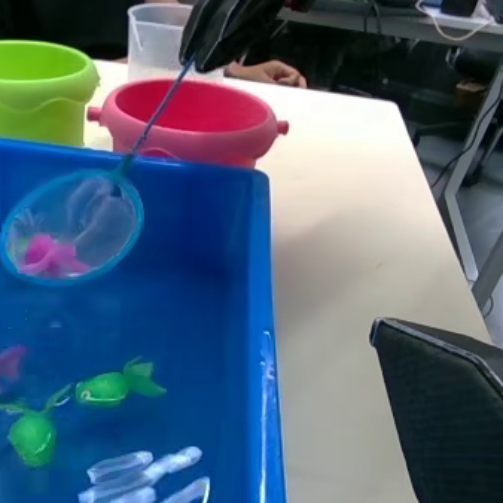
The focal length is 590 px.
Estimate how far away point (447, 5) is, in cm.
109.1
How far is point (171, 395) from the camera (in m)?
0.25
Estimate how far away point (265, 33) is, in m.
0.31
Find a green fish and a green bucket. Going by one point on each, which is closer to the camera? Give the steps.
Green fish: pixel (103, 392), depth ≈ 24.2 cm
Green bucket: pixel (8, 88), depth ≈ 36.4 cm
Depths: 24.2 < 36.4
Closer to the camera: green fish
